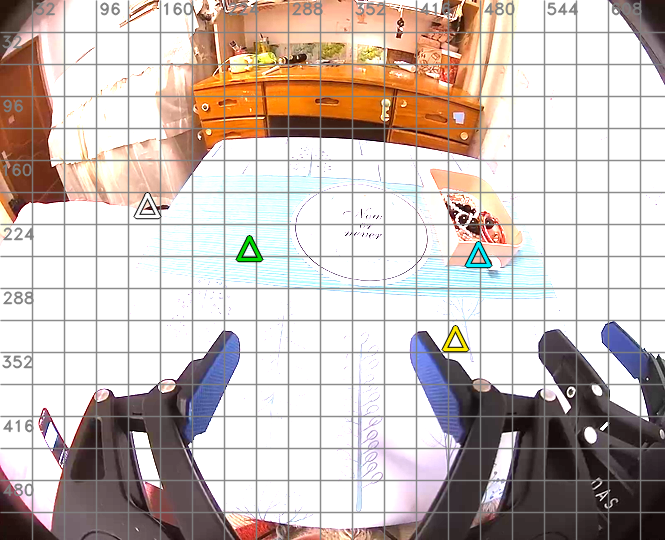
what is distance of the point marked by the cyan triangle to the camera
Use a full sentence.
From the viewpoint of this photo, the point marked by the cyan triangle is 29.8 centimetres away.
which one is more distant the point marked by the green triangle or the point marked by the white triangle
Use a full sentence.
Of the point marked by the green triangle and the point marked by the white triangle, the more remote from the camera is the point marked by the white triangle.
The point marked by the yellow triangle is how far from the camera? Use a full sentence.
The range from the camera to the point marked by the yellow triangle is 25.8 centimetres.
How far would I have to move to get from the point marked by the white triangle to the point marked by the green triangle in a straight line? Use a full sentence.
The estimated distance from the point marked by the green triangle to the point marked by the white triangle is 137.8 centimetres.
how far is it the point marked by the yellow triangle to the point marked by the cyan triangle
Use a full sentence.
The real-world distance between the point marked by the yellow triangle and the point marked by the cyan triangle is approximately 12.0 centimetres.
